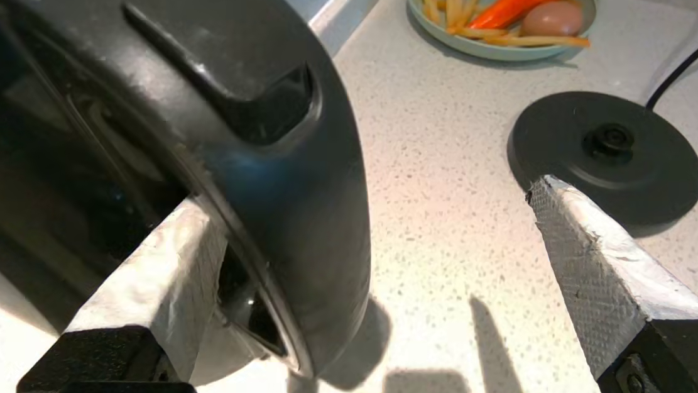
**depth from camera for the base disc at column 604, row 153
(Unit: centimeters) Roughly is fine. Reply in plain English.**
From the viewpoint of this photo, the base disc at column 604, row 153 is 31 centimetres away.

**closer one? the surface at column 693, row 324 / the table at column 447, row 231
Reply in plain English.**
Measured from the camera, the closer of the surface at column 693, row 324 and the table at column 447, row 231 is the surface at column 693, row 324.

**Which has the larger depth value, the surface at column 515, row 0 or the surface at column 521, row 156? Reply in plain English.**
Measured from the camera, the farther of the surface at column 515, row 0 and the surface at column 521, row 156 is the surface at column 515, row 0.

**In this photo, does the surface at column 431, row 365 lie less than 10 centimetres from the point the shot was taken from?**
No.

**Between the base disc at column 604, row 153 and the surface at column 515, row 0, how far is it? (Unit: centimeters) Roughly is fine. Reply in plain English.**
The vector from the surface at column 515, row 0 to the base disc at column 604, row 153 has a length of 20 centimetres.

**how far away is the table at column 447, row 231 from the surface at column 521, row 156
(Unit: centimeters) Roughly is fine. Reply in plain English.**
The straight-line distance between the surface at column 521, row 156 and the table at column 447, row 231 is 9 centimetres.

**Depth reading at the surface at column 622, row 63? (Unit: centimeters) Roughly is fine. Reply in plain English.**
The estimated depth of the surface at column 622, row 63 from the camera is 41 centimetres.

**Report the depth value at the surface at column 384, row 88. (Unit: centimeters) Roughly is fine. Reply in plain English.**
Measured from the camera, the surface at column 384, row 88 is 38 centimetres away.

